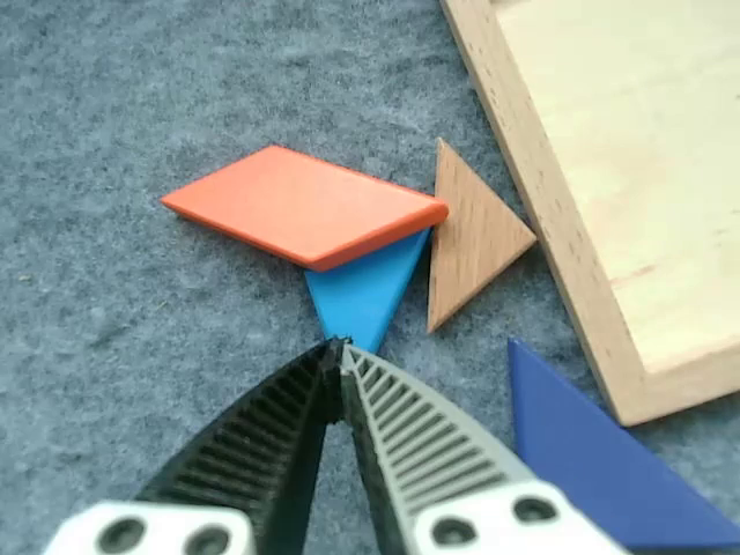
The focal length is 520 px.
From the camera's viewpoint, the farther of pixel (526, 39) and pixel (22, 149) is pixel (22, 149).
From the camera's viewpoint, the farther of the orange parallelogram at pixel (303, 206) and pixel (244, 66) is pixel (244, 66).
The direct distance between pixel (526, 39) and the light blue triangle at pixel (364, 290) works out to 7.3 centimetres.
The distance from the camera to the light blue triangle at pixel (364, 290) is 12.3 centimetres.
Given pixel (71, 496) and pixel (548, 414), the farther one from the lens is pixel (71, 496).
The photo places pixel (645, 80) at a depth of 12.4 centimetres.
